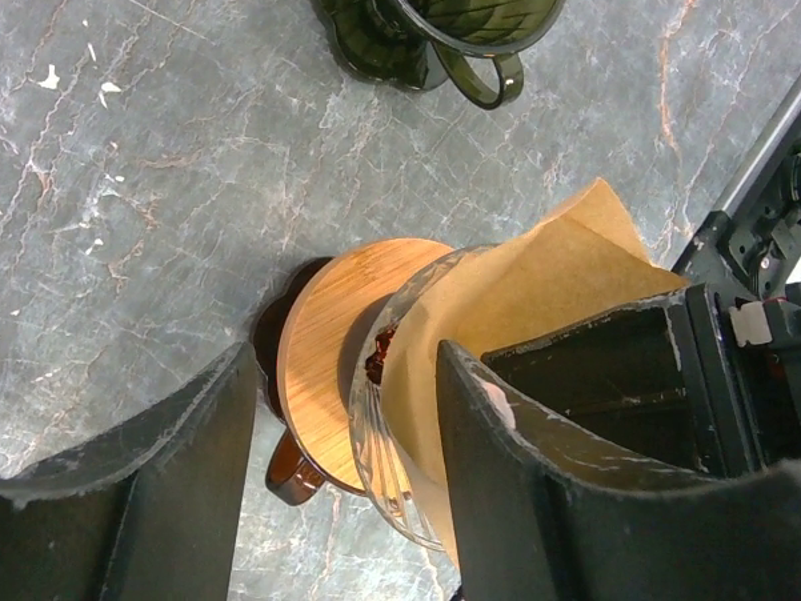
Aligning the TCP with the brown paper coffee filter requires a shift to the right.
In the gripper's forward direction, the gap from the tips to the brown paper coffee filter measures 24 millimetres.
